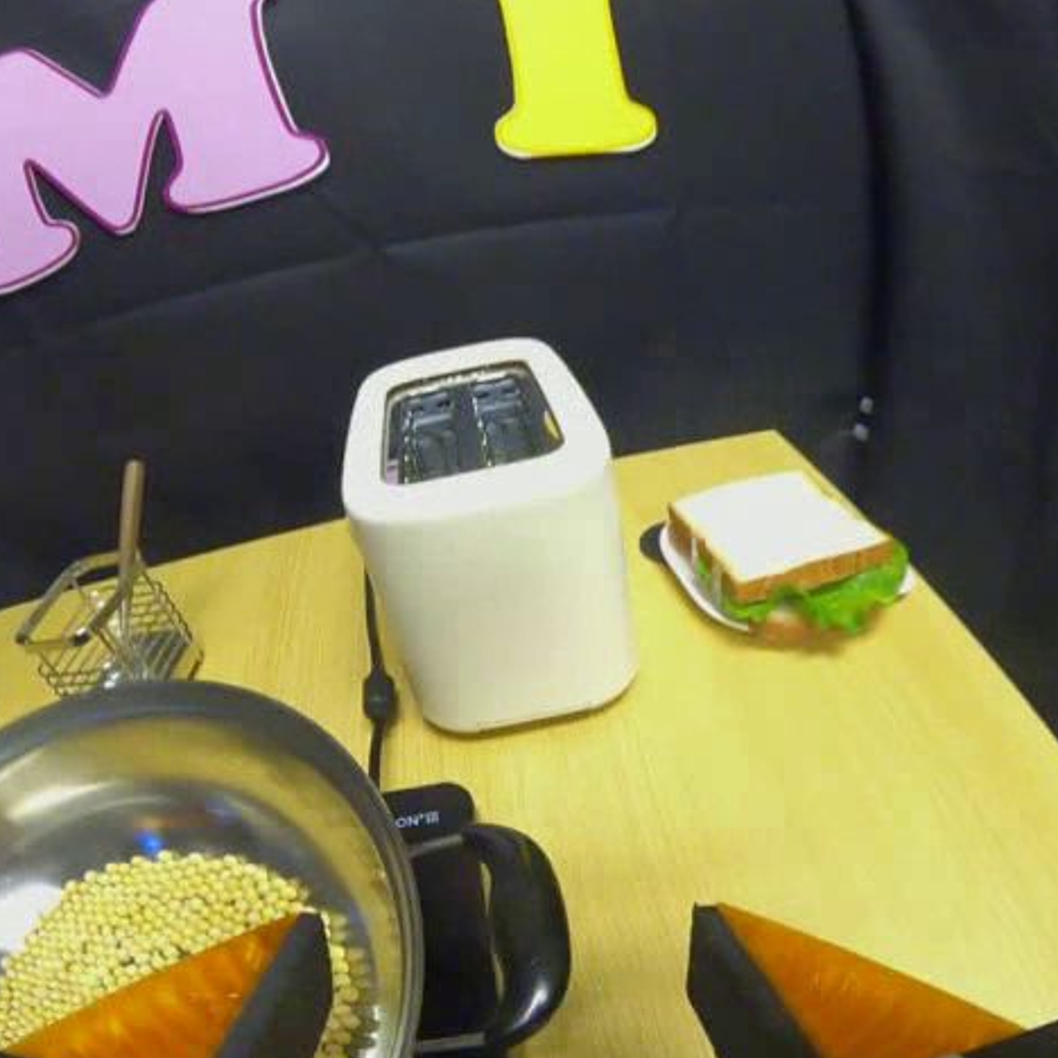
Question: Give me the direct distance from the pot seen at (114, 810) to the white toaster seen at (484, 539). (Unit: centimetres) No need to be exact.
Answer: approx. 21 cm

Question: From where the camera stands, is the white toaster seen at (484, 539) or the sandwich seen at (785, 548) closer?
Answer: the white toaster

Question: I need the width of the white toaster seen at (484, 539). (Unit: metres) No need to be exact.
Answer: approx. 0.11 m

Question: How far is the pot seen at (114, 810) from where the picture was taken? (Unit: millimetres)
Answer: approx. 266 mm

